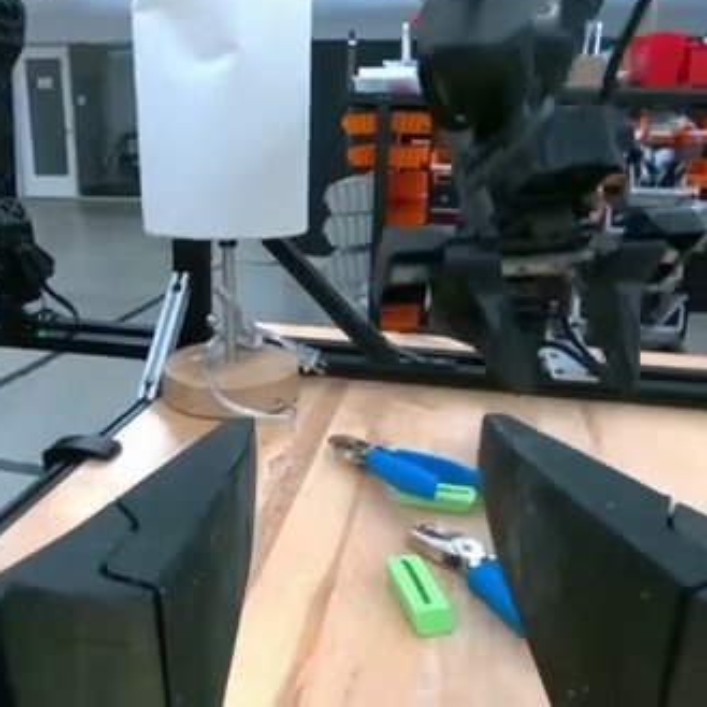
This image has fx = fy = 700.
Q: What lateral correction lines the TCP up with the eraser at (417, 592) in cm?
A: right: 5.8 cm
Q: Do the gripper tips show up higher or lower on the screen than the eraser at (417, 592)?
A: higher
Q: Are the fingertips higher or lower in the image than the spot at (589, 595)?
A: higher
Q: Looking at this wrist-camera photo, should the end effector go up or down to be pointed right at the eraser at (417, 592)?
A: down
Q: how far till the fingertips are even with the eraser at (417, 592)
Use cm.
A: 22.6 cm
